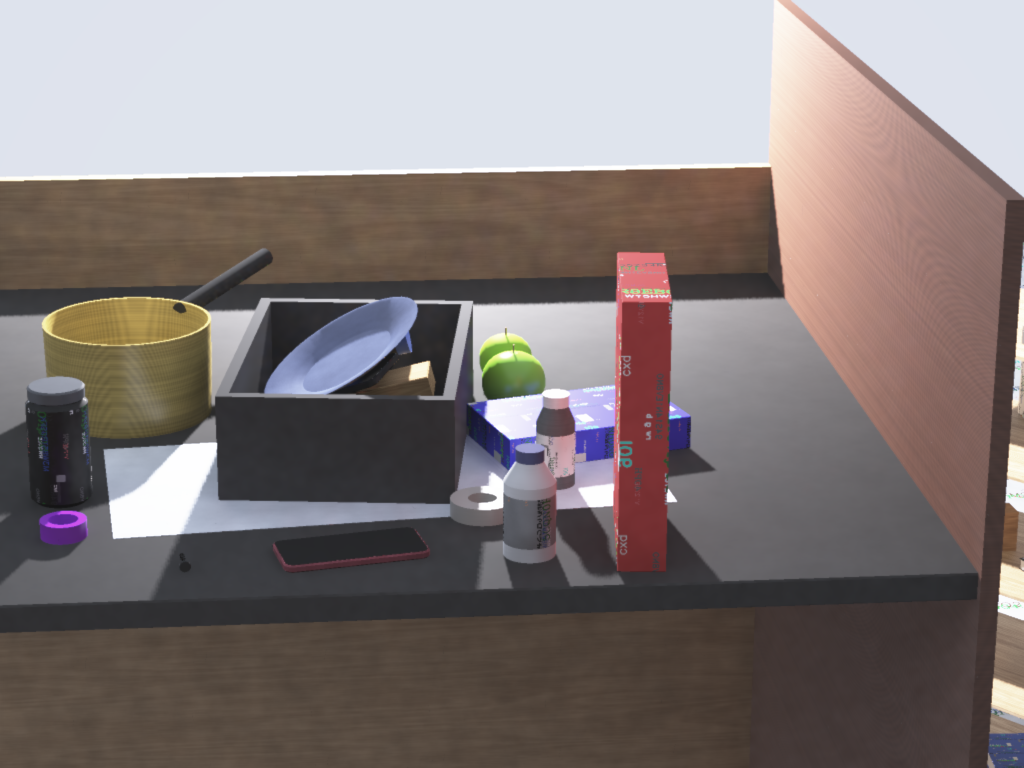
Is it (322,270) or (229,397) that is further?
(322,270)

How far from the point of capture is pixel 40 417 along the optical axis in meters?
2.705

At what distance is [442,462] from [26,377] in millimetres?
696

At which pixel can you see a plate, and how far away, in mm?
(344, 348), 2897 mm

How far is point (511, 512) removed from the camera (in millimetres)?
2587

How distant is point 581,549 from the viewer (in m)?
2.634

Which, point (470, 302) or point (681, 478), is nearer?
point (681, 478)

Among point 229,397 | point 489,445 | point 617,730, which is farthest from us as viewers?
point 617,730

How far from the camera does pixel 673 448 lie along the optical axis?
292.5 cm

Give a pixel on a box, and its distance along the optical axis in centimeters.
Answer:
[642,411], 252.2 centimeters

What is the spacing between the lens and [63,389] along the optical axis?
8.895ft

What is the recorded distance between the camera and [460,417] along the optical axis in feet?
9.313

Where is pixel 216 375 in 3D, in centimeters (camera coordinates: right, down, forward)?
(-37.3, -1.1, 318.6)

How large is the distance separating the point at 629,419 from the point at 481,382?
65.9 centimetres

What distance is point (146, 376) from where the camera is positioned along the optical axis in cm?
293.9

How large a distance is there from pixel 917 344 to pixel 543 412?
1.386ft

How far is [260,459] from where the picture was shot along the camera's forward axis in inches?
108.23

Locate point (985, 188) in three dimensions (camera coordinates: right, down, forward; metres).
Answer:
(0.472, -0.195, 2.514)

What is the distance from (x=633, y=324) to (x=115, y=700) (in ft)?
5.093
